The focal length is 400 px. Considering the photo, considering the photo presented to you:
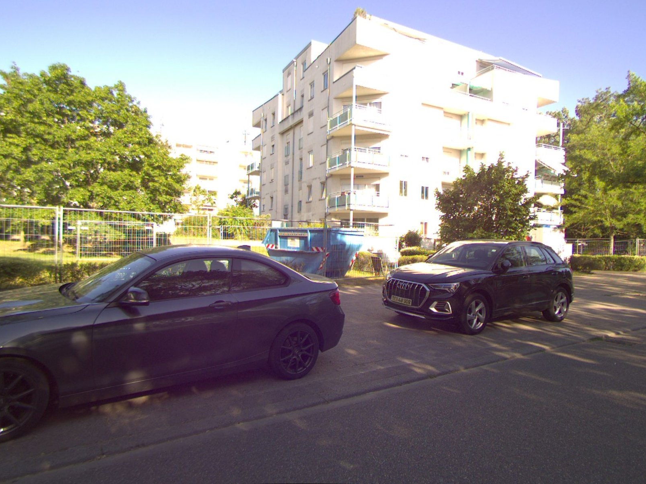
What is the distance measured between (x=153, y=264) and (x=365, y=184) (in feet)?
87.3

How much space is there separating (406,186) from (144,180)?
18041mm

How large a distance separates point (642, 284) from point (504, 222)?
536 cm

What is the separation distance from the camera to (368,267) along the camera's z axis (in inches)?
662

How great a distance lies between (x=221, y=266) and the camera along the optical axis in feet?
14.2

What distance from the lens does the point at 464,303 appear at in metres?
6.86

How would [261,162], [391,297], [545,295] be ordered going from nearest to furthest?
[391,297] < [545,295] < [261,162]

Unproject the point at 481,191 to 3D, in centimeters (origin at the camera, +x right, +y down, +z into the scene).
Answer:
(708, -216, 1814)

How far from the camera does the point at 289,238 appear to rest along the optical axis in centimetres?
1464

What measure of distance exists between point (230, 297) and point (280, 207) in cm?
3584

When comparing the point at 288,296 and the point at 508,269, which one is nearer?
the point at 288,296

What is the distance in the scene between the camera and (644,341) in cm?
681

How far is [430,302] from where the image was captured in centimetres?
680

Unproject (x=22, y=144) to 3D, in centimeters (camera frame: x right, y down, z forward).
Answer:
(-1688, -529, 2161)

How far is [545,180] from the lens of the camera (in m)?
36.6

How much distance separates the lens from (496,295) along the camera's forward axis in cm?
712

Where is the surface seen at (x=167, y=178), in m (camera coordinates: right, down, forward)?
(-8.88, -3.47, 22.36)

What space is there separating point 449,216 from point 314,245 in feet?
28.0

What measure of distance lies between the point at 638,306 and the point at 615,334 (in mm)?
4077

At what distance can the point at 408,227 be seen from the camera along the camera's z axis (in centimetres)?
2454

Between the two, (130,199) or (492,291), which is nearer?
(492,291)

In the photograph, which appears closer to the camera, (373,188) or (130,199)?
(130,199)

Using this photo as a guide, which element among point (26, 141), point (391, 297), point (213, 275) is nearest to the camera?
point (213, 275)
